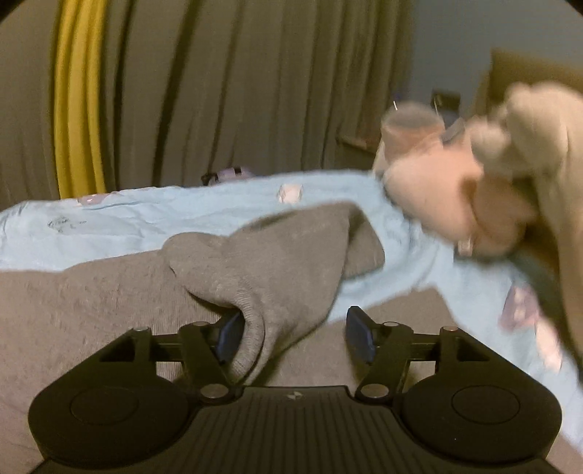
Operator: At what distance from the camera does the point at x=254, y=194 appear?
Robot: 35.0 cm.
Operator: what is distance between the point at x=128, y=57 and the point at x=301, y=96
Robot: 73.5 cm.
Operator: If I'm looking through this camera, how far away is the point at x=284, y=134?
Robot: 109.5 cm.
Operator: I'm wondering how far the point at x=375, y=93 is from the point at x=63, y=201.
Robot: 126.8 cm.
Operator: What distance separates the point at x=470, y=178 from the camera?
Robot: 27.5 cm.
